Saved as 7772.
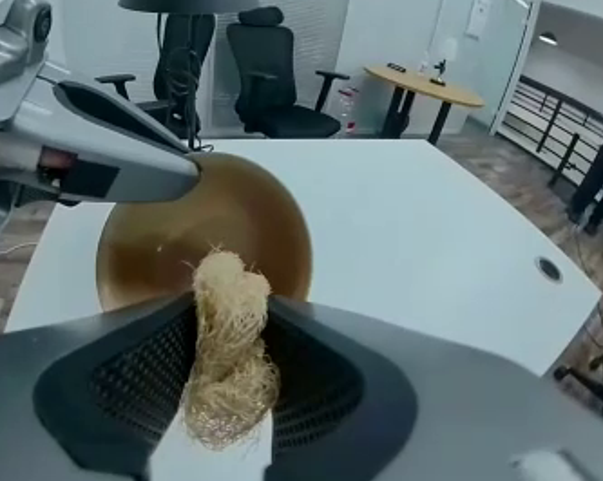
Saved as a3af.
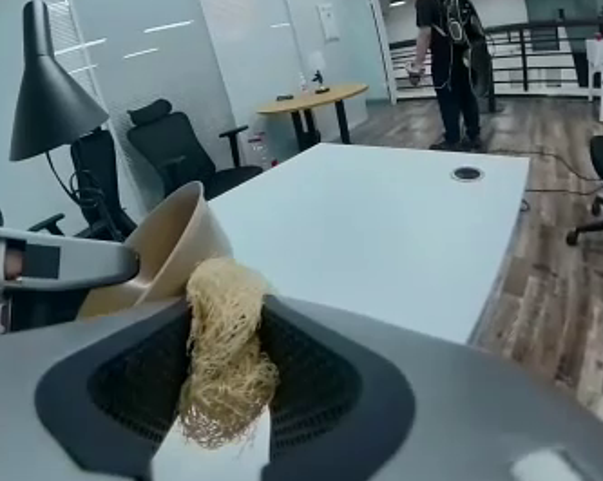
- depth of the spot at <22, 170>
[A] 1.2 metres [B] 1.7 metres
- [A] 1.2 metres
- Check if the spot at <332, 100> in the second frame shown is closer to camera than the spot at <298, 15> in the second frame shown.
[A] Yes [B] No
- [A] Yes
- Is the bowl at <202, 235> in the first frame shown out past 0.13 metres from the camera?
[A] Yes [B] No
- [A] Yes
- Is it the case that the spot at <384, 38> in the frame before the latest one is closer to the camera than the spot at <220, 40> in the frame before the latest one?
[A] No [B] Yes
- [A] No
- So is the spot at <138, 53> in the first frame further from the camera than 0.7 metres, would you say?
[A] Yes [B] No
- [A] Yes
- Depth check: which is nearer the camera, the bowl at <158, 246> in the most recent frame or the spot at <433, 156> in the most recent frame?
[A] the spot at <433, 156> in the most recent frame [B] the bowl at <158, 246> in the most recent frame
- [B] the bowl at <158, 246> in the most recent frame
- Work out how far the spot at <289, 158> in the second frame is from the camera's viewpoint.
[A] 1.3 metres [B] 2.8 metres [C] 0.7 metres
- [B] 2.8 metres
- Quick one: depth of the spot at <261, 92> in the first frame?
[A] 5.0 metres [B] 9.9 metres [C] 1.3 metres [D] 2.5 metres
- [C] 1.3 metres
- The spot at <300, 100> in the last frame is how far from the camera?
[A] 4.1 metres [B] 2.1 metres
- [B] 2.1 metres
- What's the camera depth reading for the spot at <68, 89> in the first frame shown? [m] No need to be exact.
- 0.1 metres
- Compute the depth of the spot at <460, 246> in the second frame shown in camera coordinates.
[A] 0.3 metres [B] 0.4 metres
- [B] 0.4 metres
